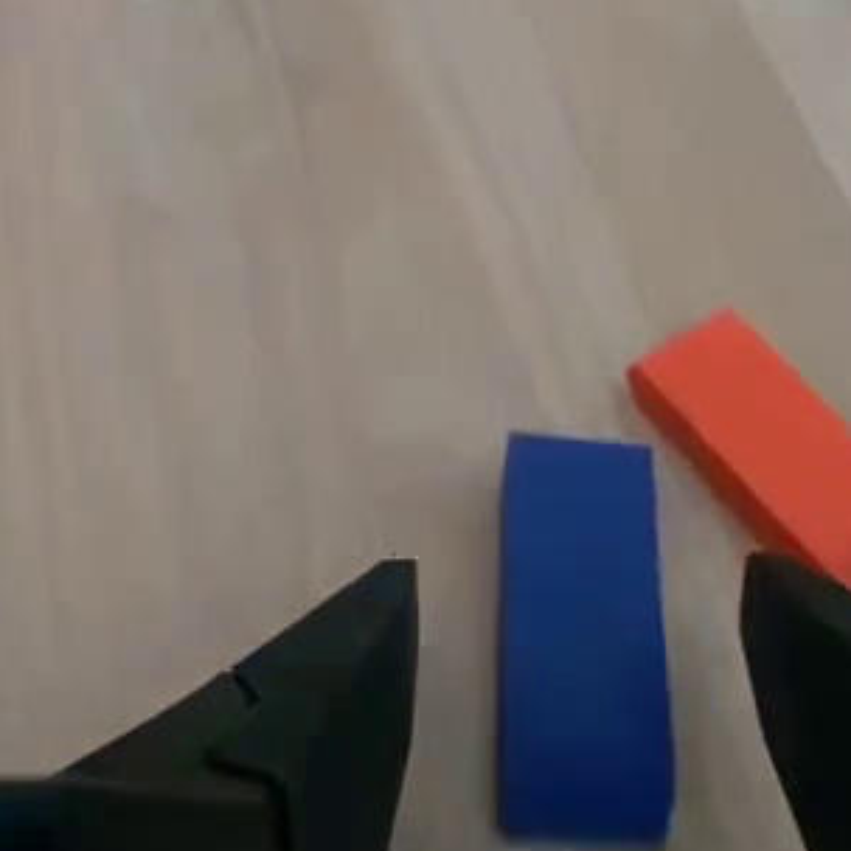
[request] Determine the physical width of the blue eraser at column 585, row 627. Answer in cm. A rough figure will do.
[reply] That'd be about 2 cm.
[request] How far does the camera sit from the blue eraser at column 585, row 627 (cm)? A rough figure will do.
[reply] Around 11 cm.
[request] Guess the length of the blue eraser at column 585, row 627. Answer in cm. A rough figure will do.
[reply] I make the blue eraser at column 585, row 627 about 5 cm.
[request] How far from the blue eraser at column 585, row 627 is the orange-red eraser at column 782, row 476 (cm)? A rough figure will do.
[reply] Best guess: 4 cm.
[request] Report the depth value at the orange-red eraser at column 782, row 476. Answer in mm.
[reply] Approximately 125 mm.
